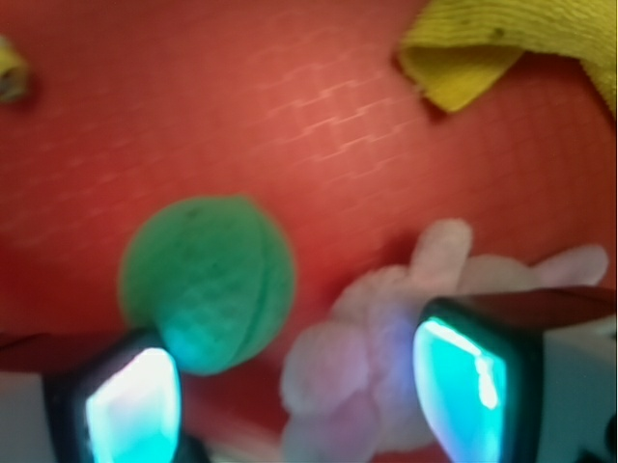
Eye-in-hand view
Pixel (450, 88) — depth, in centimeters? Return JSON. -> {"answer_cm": 8}
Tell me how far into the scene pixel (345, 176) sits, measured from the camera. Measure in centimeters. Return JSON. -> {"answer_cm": 9}
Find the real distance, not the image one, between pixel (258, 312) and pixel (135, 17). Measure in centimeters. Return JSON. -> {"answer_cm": 9}
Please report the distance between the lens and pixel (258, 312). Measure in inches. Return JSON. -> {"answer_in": 3}
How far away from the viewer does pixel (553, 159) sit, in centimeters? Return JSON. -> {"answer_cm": 9}
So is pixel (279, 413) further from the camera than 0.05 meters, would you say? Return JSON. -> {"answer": true}
